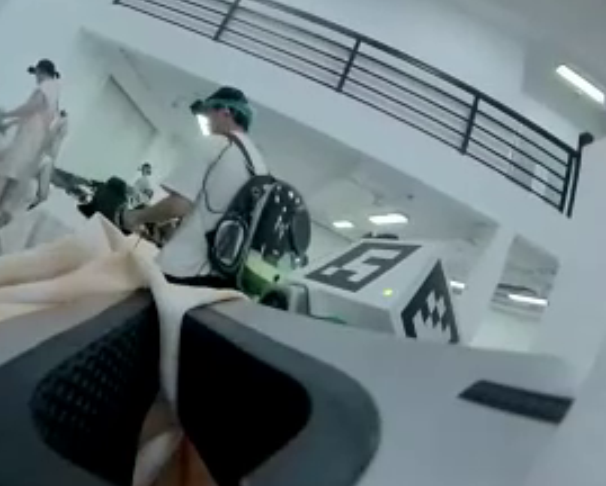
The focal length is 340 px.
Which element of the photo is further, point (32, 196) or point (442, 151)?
point (442, 151)

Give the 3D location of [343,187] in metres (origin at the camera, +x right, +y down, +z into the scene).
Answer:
(0.563, -0.728, 4.900)

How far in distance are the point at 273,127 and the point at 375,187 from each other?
146.4cm

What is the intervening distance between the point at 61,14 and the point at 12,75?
0.91 meters

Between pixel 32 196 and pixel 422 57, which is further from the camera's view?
pixel 422 57

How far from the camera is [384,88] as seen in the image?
142.23 inches

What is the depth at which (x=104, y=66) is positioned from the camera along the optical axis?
3.59 meters

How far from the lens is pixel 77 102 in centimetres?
347.2

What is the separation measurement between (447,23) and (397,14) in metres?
0.66

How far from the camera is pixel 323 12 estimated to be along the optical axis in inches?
135.81

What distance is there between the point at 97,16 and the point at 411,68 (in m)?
3.75

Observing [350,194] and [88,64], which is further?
[350,194]

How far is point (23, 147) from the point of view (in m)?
2.17

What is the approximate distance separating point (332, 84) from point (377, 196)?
1.72 m

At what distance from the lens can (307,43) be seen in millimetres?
3427

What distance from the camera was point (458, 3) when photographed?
3.82 m

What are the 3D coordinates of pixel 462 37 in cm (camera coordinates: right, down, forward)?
(211.5, -223.4, 381.1)

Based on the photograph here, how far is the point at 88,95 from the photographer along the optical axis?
3630mm

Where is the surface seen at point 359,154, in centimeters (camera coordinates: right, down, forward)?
(61.0, -88.7, 367.1)

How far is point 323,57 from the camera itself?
3.46 meters

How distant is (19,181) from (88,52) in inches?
82.63
